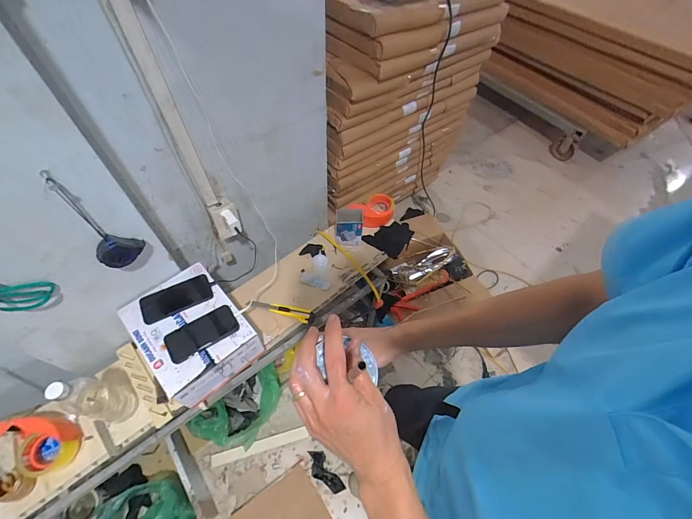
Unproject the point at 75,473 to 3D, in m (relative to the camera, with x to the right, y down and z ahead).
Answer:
(-0.628, 0.497, 0.762)

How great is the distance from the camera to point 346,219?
1.083m

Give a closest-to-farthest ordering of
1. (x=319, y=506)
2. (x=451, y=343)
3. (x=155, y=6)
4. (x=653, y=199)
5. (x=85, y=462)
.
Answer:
(x=451, y=343) < (x=155, y=6) < (x=85, y=462) < (x=319, y=506) < (x=653, y=199)

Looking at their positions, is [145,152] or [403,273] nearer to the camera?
[145,152]

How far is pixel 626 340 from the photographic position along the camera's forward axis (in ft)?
0.810

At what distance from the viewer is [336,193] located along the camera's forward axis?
1.430 m

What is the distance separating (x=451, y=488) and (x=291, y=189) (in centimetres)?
94.4

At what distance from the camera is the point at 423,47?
3.650ft

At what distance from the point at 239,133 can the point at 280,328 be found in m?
0.546

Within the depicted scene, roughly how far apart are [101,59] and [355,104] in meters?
0.728

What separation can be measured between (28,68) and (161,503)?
1.170 metres

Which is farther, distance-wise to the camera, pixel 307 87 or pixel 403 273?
pixel 403 273

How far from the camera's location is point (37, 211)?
55.7 cm

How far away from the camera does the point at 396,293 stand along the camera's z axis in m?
1.331

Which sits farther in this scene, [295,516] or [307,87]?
[295,516]

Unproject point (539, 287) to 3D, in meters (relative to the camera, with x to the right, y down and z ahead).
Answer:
(0.259, 0.038, 0.438)

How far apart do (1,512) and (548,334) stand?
3.704ft

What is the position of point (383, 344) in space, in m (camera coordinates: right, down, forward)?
(0.053, 0.122, 0.469)

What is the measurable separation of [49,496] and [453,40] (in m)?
1.744

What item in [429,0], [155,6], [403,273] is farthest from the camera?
[403,273]

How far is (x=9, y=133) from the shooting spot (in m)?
0.471

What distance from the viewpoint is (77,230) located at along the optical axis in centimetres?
61.6

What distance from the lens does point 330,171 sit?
1335 mm
